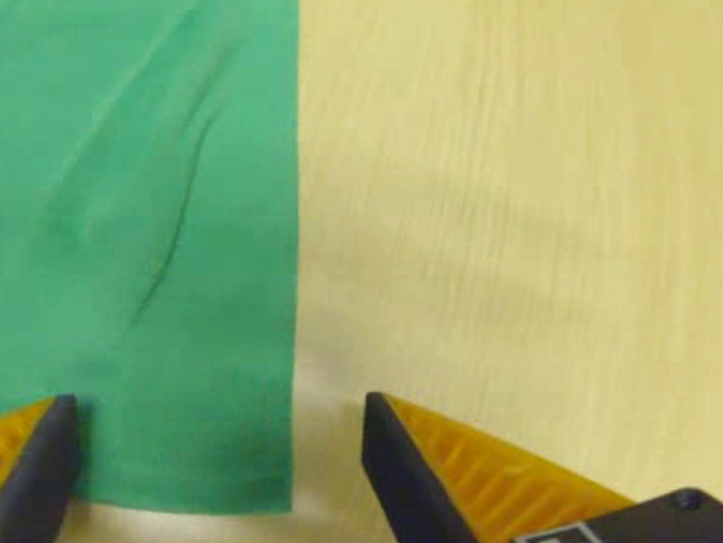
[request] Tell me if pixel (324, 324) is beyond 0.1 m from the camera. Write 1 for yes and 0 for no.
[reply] 1
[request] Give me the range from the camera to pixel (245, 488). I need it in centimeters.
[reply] approximately 15.2 cm
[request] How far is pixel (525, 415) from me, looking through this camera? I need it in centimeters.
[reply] approximately 17.9 cm
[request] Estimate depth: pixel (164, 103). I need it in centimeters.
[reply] approximately 18.9 cm
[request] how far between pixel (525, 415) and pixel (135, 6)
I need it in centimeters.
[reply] approximately 22.8 cm
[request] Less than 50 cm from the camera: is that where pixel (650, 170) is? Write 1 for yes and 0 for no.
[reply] 1
